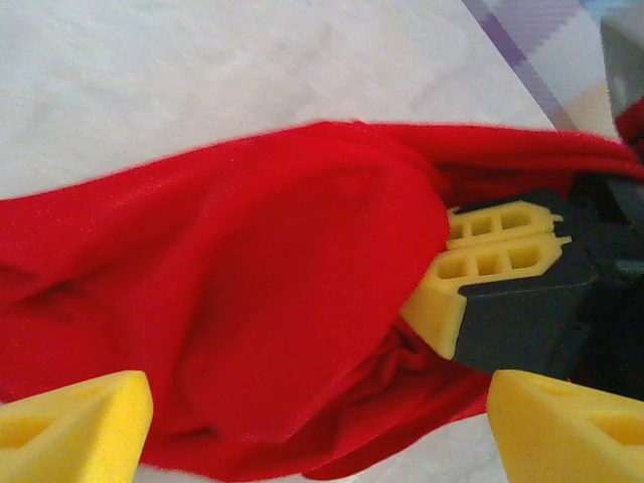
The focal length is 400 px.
Q: Could you check which is nearer to the camera, the spot at pixel (473, 223) or the spot at pixel (48, 287)?
A: spot at pixel (473, 223)
Q: whats closer to the camera the spot at pixel (95, 462) or the spot at pixel (586, 322)
A: spot at pixel (95, 462)
Q: The spot at pixel (376, 50) — depth? [cm]
A: 43.6
Q: what is distance of the spot at pixel (568, 191) to the camera
[cm]
A: 16.9
Q: what's the real distance the spot at pixel (95, 462) to the spot at pixel (48, 287)
[cm]
A: 19.2
Q: Checking: how far is the spot at pixel (333, 264) from my camera right now? [cm]
A: 14.9
